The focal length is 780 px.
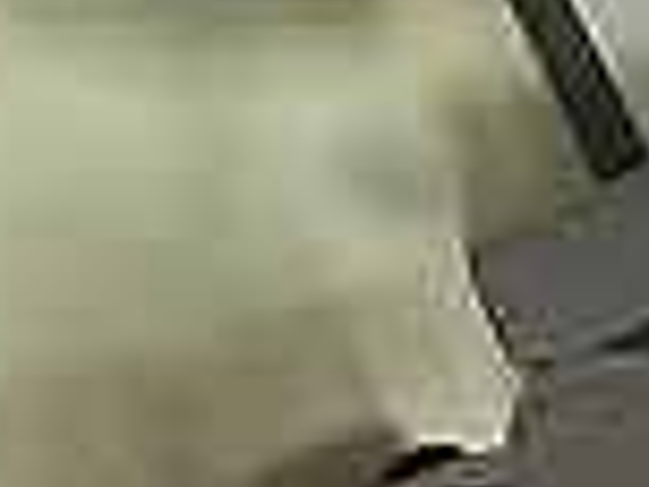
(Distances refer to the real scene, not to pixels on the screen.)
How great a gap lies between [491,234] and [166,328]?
2.190ft

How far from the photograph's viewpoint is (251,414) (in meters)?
0.939

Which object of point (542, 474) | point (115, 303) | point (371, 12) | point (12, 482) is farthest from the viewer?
point (371, 12)

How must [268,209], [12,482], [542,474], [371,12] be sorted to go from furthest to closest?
[371,12] > [268,209] > [12,482] > [542,474]

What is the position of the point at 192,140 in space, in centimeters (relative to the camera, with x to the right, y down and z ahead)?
(-18.1, -14.0, 104.1)

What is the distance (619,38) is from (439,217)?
55.8 cm

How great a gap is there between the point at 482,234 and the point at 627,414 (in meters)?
0.992

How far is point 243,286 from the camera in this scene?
100.5 centimetres

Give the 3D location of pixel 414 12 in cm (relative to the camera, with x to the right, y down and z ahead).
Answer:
(16.1, -43.4, 150.3)

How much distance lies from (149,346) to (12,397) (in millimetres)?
175

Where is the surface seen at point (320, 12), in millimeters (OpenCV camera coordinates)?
(-11, -391, 1325)

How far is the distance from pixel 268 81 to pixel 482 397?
56.8cm

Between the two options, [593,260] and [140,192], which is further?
[593,260]

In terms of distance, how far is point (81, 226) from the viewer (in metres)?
0.884

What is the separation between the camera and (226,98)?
43.67 inches

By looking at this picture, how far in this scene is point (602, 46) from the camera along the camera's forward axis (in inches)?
62.82

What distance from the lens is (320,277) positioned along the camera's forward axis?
1.096 metres

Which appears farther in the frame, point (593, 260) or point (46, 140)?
point (593, 260)

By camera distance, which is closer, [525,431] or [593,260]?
[525,431]

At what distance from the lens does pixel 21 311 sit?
80.2 cm

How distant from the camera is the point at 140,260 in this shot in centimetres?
92.1

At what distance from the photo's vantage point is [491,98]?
154.6cm

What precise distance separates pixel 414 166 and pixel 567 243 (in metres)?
0.276
